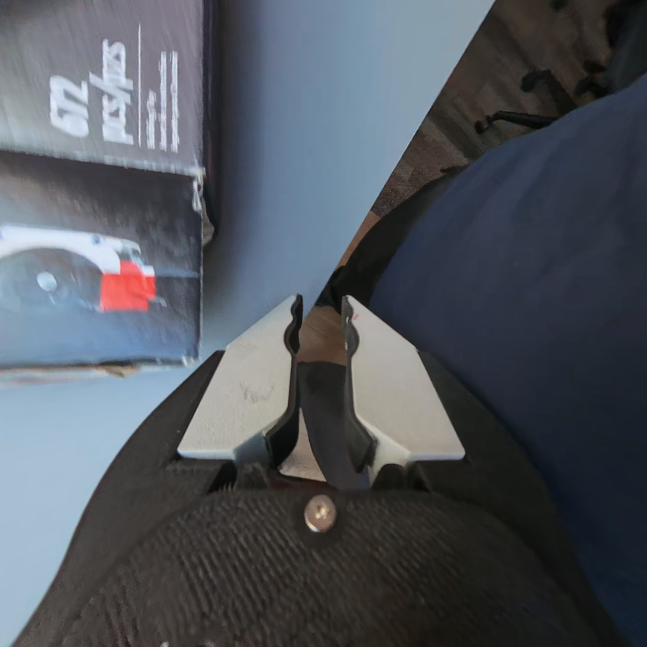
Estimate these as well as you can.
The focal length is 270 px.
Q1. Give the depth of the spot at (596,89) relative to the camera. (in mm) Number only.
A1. 946

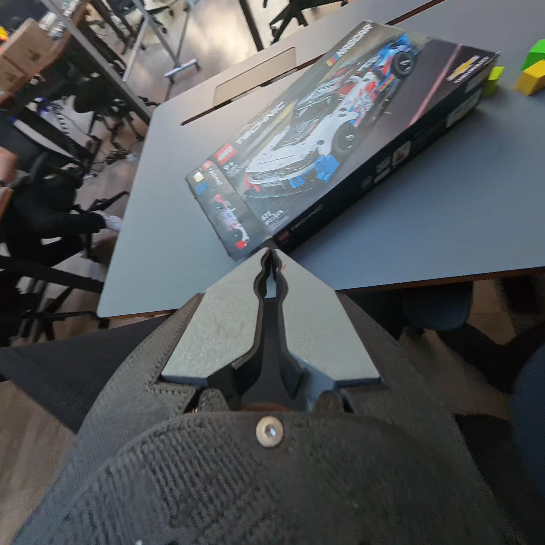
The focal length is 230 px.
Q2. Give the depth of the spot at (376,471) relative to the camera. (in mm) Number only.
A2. 44

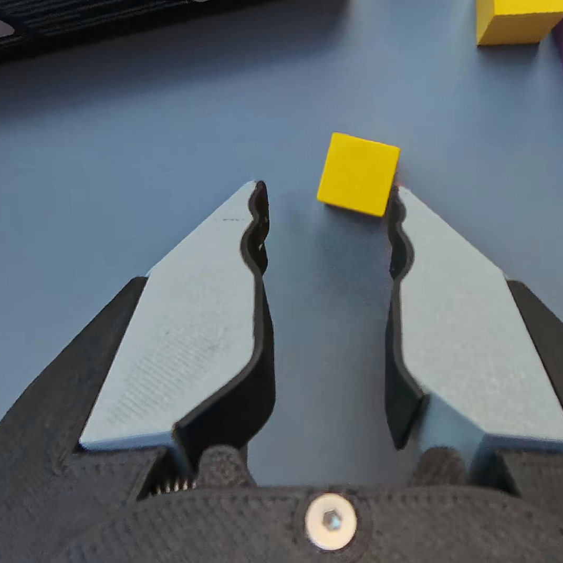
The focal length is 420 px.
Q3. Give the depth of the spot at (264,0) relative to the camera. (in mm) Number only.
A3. 166

